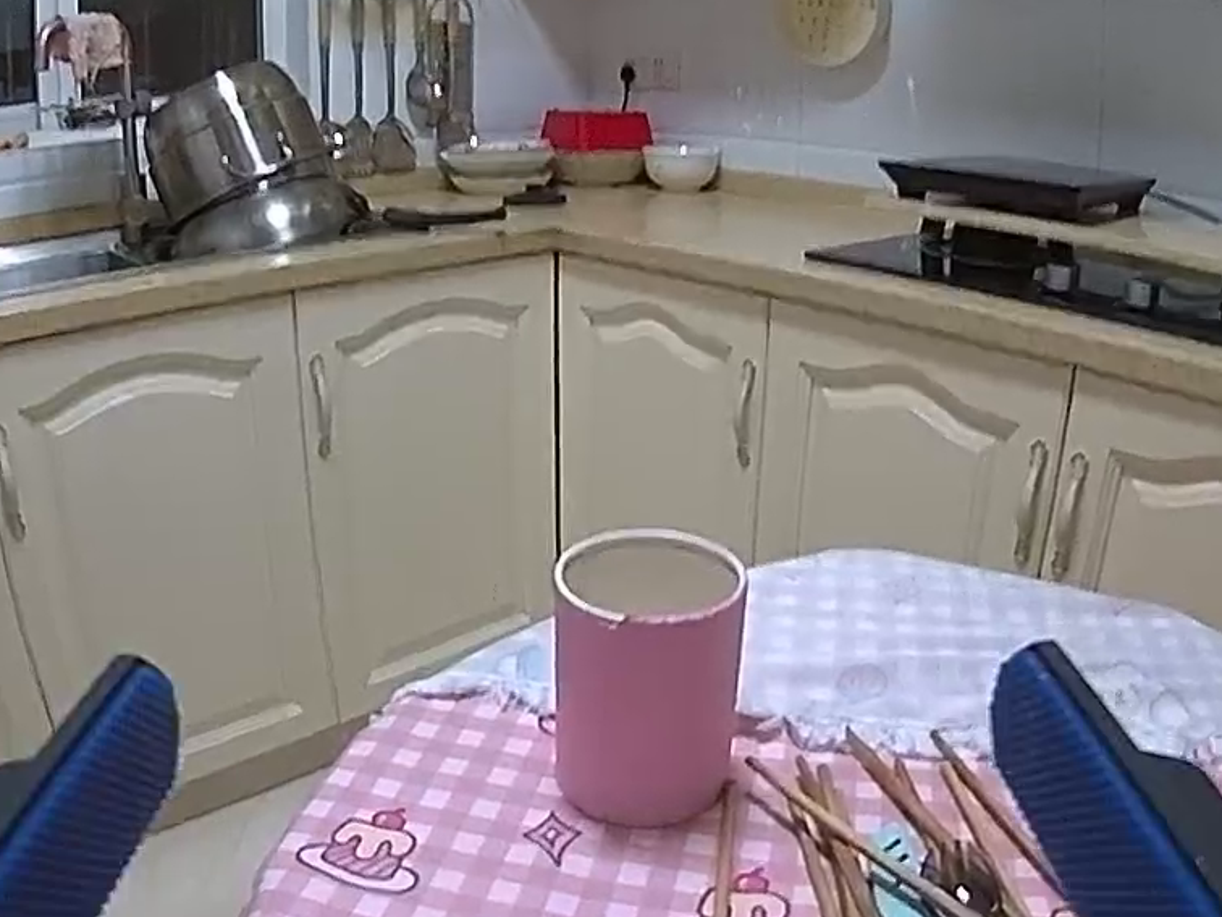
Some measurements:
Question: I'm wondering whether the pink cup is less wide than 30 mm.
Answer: No.

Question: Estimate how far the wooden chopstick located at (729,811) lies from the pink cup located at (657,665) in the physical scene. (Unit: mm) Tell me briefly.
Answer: approx 91 mm

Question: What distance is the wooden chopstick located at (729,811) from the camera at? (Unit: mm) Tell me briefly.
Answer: Looks like 408 mm.

